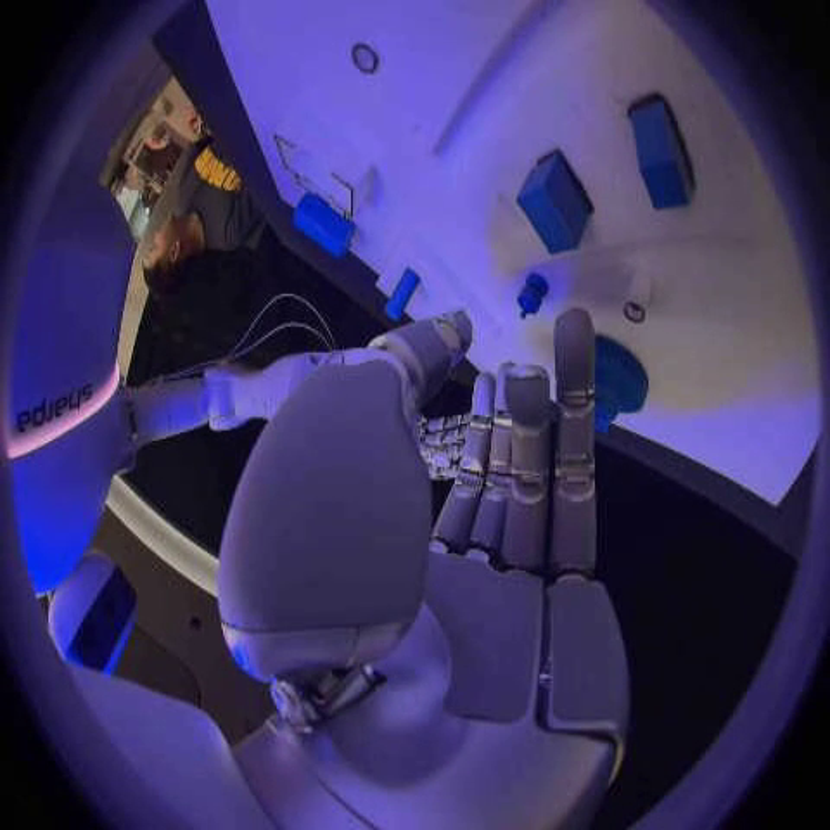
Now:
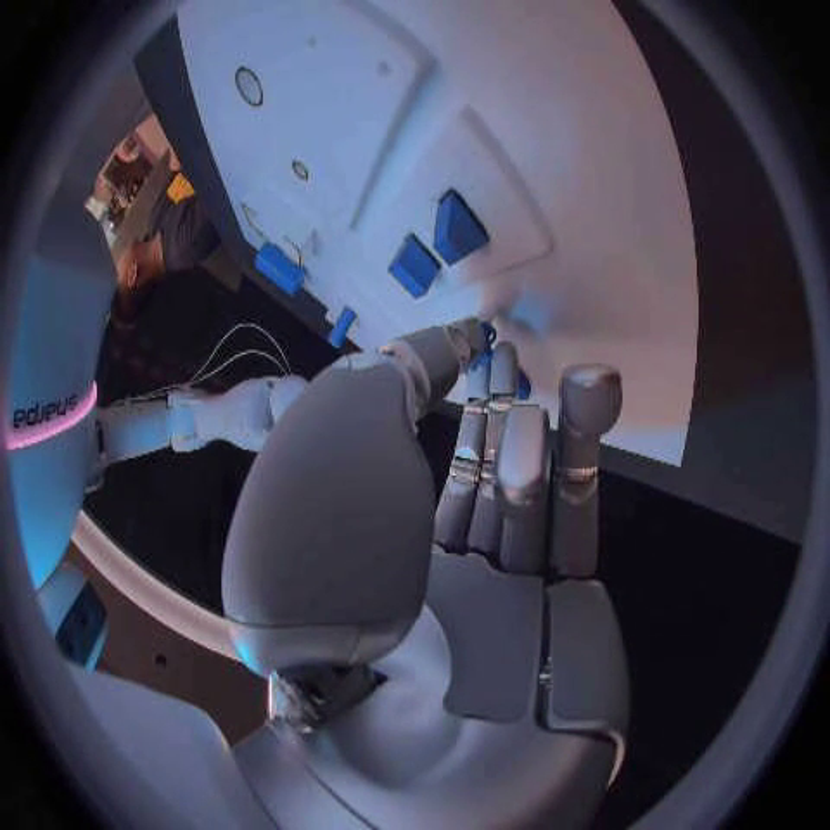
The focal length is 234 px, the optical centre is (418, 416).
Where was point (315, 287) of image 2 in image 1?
[367, 248]
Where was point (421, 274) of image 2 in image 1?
[569, 220]
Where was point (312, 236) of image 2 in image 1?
[368, 175]
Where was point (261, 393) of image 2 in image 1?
[303, 369]
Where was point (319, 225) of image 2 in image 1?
[380, 159]
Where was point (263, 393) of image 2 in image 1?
[305, 369]
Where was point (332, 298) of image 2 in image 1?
[390, 260]
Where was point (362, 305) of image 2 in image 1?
[430, 267]
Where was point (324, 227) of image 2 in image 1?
[388, 160]
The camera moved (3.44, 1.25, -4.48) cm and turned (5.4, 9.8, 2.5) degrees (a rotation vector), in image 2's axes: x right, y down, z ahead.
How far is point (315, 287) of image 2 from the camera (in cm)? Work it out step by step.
Same point in image 1: (367, 248)
Lens distortion: too large to triangulate
Estimated depth ≈ 29.1 cm
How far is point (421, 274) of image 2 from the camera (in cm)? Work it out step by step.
Same point in image 1: (569, 220)
Lens distortion: too large to triangulate
Estimated depth ≈ 11.2 cm
